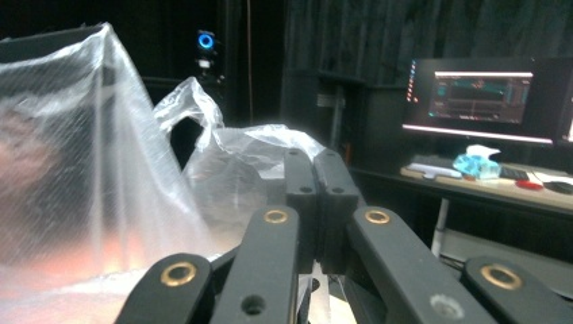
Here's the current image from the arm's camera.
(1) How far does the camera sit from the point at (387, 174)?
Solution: Its depth is about 1.08 metres.
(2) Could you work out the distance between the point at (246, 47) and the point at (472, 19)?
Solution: They're about 1.23 metres apart.
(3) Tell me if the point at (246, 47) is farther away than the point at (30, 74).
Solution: yes
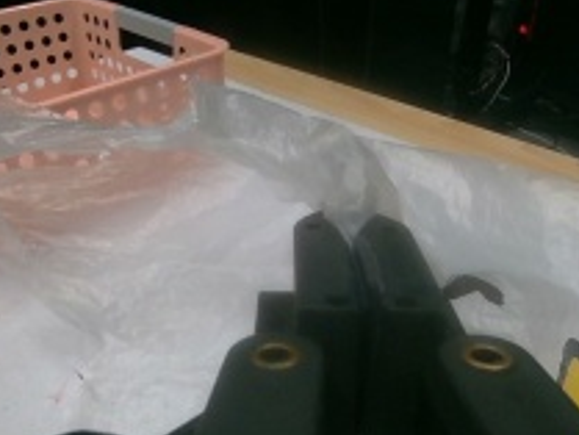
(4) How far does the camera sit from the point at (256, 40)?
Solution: Its depth is about 1.55 metres.
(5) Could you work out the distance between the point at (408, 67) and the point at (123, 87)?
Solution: They're about 1.38 metres apart.
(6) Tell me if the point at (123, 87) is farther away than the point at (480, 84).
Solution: no
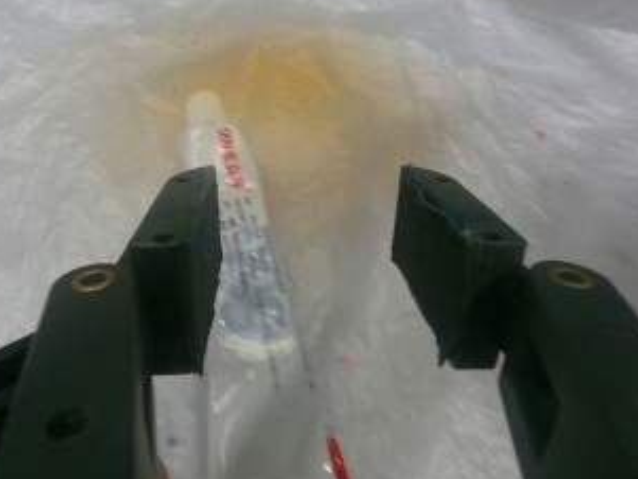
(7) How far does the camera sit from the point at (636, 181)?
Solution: Its depth is about 0.19 metres.
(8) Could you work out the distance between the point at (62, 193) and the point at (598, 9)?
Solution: They're about 0.29 metres apart.
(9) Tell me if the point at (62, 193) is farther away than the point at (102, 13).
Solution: no
